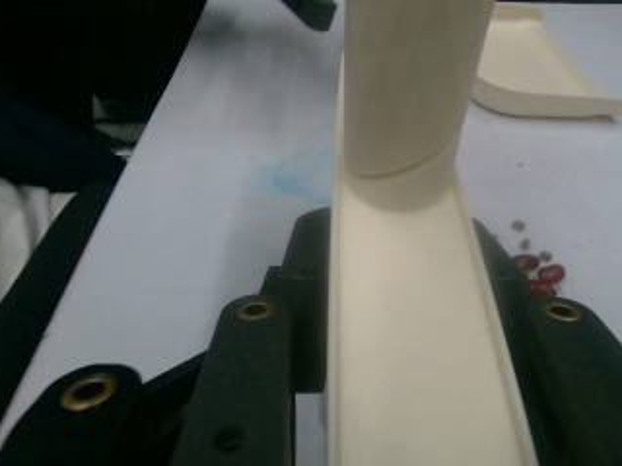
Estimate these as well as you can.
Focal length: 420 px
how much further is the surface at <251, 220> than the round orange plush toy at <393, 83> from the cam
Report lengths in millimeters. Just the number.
No round orange plush toy visible
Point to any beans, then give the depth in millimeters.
<552, 272>, 176 millimeters
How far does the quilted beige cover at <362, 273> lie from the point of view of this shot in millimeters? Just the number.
No quilted beige cover in view
